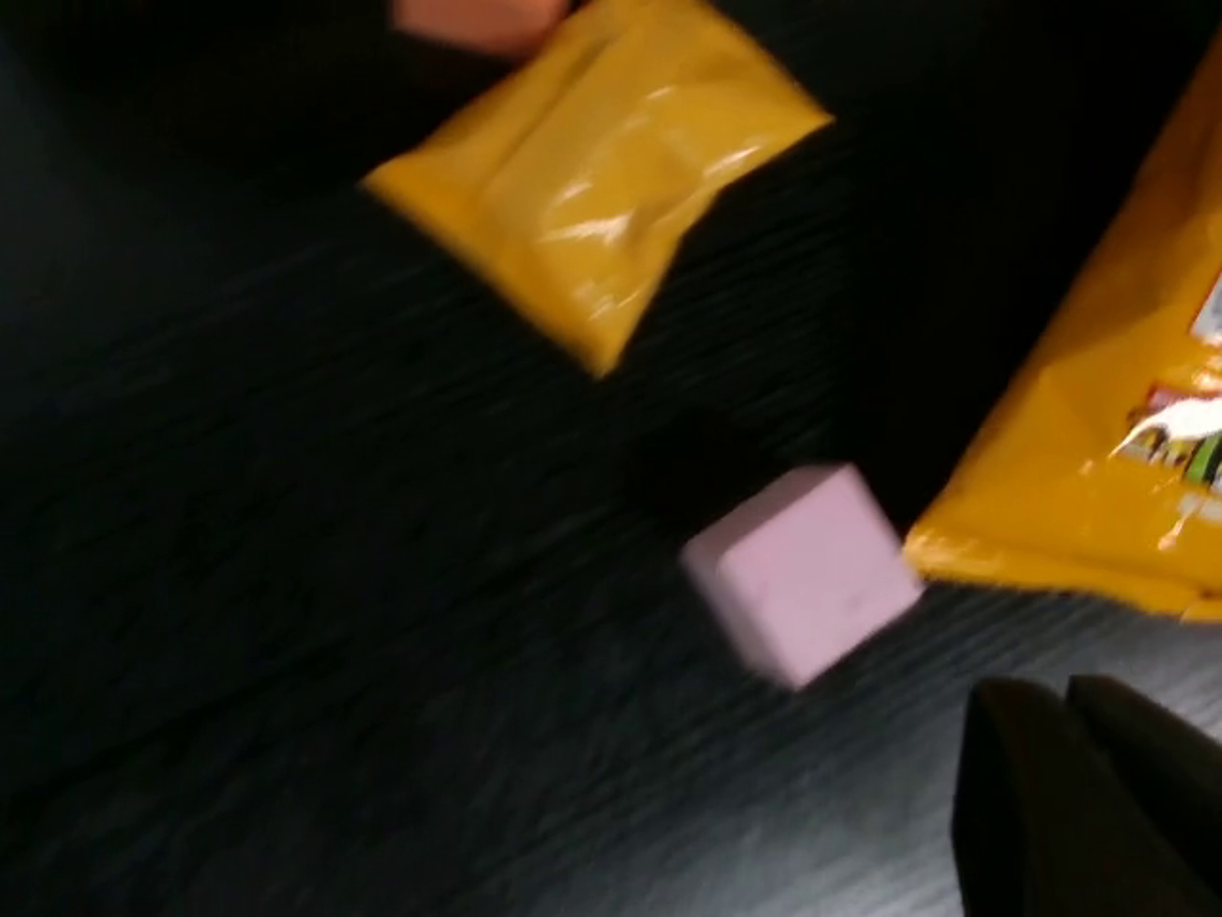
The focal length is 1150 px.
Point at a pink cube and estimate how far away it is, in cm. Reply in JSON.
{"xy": [802, 570], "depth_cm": 26.0}
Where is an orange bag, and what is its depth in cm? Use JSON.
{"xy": [1108, 440], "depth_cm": 27.2}
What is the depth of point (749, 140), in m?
0.277
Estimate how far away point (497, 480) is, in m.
0.284
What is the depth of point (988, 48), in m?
0.316
